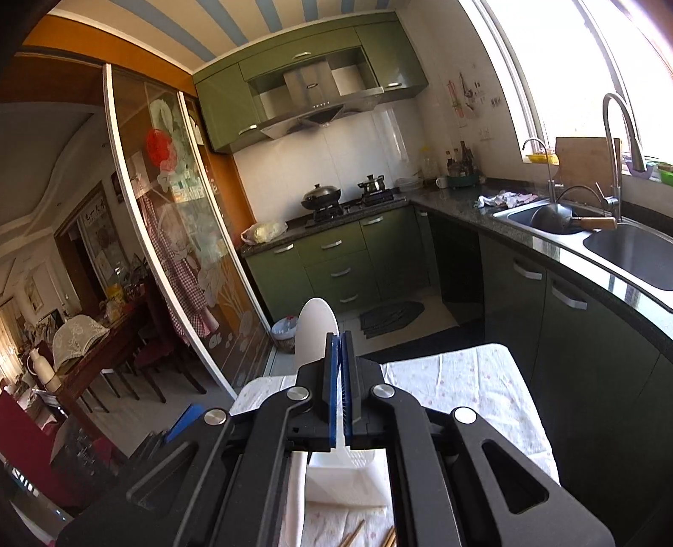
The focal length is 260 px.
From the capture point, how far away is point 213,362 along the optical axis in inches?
44.85

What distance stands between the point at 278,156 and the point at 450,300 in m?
1.81

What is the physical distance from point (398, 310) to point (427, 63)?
1.98 meters

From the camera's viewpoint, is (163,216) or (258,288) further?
(258,288)

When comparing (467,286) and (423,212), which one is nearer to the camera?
(467,286)

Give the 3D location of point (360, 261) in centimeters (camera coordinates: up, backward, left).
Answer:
(8.5, -188.9, -17.2)

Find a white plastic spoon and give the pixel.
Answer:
(313, 333)

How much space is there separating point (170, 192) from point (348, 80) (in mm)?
1754

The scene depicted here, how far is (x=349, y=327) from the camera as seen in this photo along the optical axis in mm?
1996

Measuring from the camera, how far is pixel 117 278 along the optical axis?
2.50m

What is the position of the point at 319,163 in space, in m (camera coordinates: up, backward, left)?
(0.962, -2.144, 0.150)

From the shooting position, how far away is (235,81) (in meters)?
1.51

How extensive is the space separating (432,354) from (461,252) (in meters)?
0.63

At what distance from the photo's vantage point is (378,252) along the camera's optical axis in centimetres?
186.6

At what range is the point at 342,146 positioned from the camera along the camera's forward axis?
2.09 metres

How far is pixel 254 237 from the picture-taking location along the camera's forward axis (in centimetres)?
186.6

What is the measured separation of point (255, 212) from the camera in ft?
7.49

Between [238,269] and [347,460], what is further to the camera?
[238,269]
